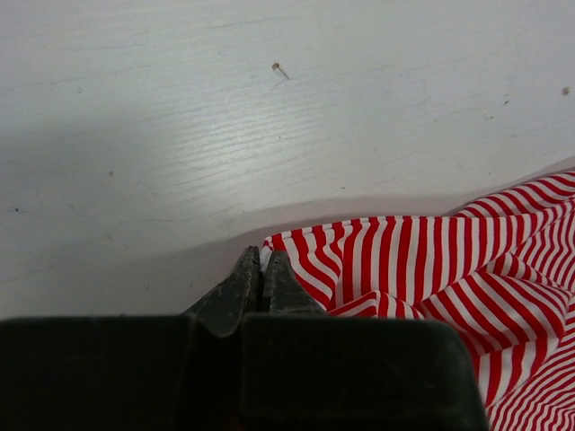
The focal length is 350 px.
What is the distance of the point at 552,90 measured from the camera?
9.01 inches

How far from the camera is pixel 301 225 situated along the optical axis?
0.586 feet

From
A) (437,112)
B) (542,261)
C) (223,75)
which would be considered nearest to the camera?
(223,75)

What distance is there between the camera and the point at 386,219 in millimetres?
181

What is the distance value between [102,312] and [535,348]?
0.679 ft

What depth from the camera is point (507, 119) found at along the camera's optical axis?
21.8 cm

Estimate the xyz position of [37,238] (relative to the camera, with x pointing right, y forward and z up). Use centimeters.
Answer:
(-9.7, 13.9, -0.8)

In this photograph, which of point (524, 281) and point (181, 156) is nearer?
point (181, 156)

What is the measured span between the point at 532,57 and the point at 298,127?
0.547 ft

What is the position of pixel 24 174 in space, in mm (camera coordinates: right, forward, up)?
(-99, 135, 17)

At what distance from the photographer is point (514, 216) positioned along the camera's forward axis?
205 millimetres

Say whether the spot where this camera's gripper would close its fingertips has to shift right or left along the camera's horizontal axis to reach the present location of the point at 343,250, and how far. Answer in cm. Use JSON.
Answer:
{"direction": "right", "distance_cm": 3.7}

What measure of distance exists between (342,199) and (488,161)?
0.105 m

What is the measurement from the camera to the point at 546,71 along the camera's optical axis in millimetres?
225

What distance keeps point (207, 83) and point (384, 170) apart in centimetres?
10.1

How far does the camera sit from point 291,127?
0.170m

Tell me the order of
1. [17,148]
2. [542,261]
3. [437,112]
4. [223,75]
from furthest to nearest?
[542,261] → [437,112] → [223,75] → [17,148]

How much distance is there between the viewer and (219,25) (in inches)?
5.99

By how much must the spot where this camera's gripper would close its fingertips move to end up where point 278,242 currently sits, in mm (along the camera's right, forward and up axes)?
(4, 12, 6)

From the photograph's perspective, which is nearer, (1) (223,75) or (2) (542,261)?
(1) (223,75)

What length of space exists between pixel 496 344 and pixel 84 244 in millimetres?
202

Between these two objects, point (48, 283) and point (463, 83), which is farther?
point (463, 83)

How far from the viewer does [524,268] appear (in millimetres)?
211

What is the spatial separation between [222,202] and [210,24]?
0.253 feet

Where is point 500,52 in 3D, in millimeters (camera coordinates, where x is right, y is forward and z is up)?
(132, 209, 100)

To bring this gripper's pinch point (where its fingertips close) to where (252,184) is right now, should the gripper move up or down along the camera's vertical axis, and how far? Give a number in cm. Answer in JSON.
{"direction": "up", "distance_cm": 3.3}

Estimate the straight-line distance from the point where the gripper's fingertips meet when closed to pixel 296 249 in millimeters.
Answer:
20
